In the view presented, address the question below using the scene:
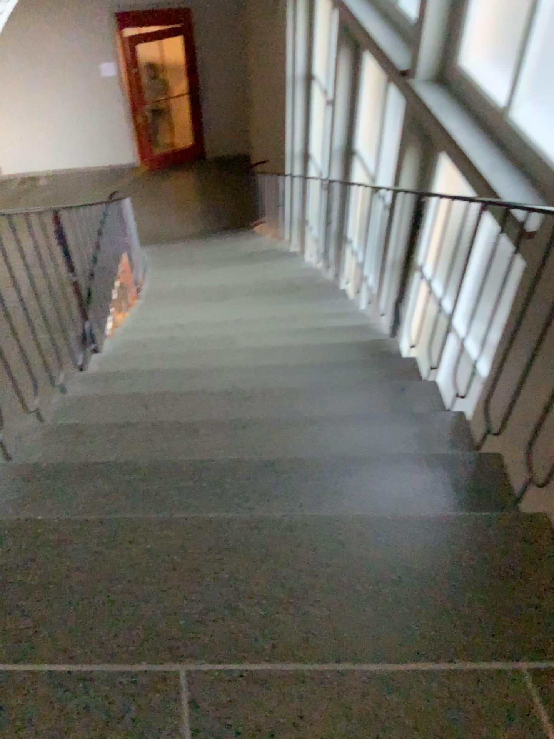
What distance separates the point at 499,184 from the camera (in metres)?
2.76

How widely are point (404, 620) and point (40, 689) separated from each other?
2.63ft

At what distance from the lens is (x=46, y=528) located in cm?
157

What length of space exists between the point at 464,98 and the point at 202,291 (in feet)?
7.78

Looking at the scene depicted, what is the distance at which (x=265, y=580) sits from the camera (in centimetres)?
147

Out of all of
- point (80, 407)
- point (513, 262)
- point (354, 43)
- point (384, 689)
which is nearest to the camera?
point (384, 689)

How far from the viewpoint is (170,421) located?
232 cm

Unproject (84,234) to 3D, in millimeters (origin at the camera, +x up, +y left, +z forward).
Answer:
(683, 1026, 3295)

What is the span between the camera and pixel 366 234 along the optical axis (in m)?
4.16

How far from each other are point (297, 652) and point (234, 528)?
1.11 ft

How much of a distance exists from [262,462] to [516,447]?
1183 millimetres

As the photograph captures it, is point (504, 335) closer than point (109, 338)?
Yes

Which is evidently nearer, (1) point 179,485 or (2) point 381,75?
(1) point 179,485

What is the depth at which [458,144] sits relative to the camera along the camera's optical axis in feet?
9.95

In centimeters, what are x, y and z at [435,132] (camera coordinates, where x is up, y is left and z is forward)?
(121, -85, 327)

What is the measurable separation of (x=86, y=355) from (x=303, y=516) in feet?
6.41

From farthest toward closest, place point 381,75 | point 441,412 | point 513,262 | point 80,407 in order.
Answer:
point 381,75, point 513,262, point 80,407, point 441,412

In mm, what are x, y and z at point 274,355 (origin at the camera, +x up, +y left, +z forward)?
(34, 9, 3174)

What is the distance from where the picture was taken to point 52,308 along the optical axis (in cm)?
294

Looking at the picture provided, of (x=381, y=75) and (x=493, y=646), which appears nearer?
(x=493, y=646)

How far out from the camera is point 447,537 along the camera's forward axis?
1555mm

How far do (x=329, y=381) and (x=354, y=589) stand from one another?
1.37m

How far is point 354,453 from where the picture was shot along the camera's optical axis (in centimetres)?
203
